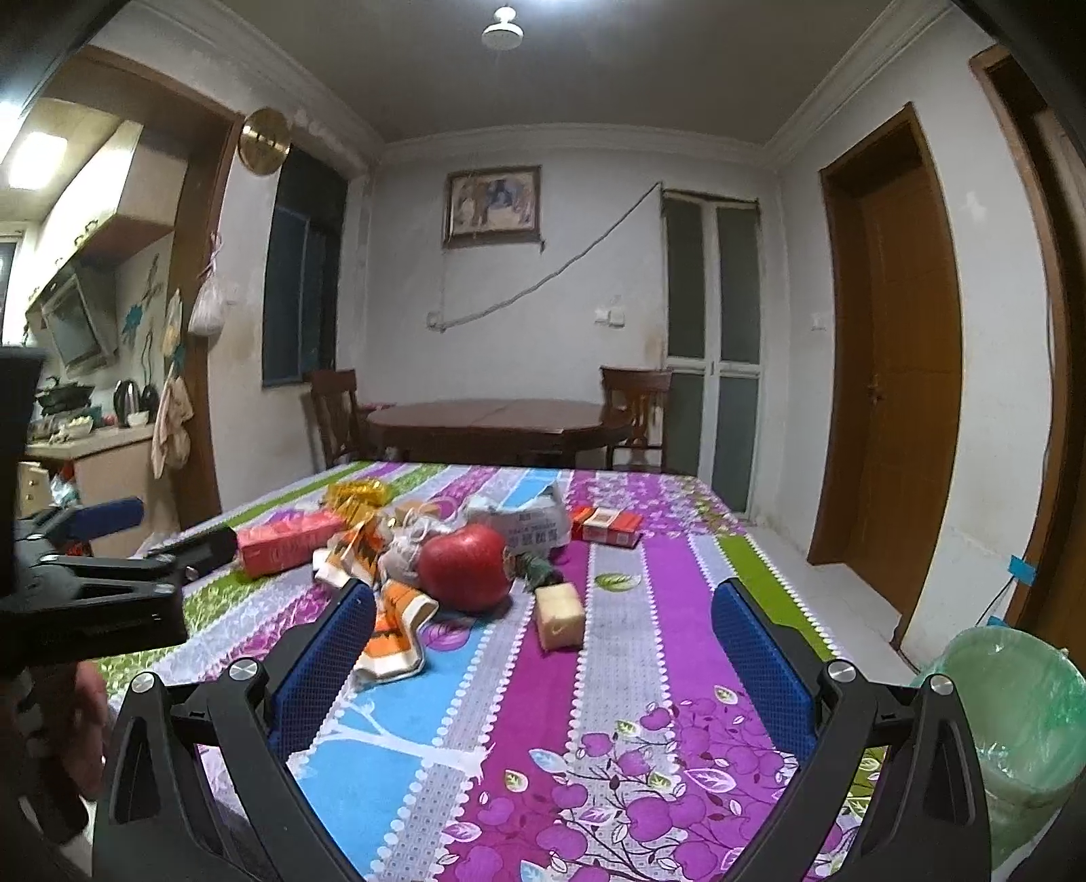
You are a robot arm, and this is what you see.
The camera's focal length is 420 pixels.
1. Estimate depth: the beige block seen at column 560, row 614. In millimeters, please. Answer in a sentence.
The beige block seen at column 560, row 614 is at a depth of 285 millimeters.
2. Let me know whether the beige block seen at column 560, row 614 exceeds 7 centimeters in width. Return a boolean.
False
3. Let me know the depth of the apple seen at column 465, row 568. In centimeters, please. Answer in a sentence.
The z-distance from the camera to the apple seen at column 465, row 568 is 31.6 centimeters.
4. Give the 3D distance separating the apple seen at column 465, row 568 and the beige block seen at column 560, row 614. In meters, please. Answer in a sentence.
Going straight from the apple seen at column 465, row 568 to the beige block seen at column 560, row 614 covers 0.083 meters.
